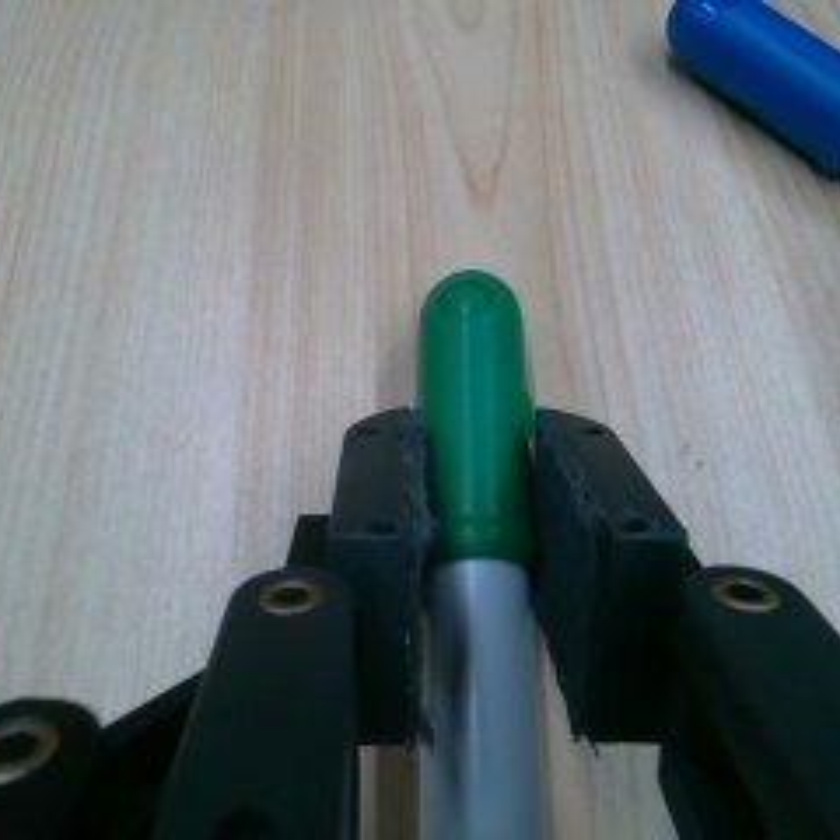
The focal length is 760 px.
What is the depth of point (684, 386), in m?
0.125
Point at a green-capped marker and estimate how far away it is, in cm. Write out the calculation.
Pixel: (477, 421)
Endpoints: (421, 416), (533, 416)
Size in the image = 533 − 421 = 112 px
True size ≈ 1.4 cm
Distance from the camera = focal length × true size / size in the image = 760 × 1.4 / 112 = 9.5 cm
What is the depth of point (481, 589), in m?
0.084
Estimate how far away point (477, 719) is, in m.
0.077
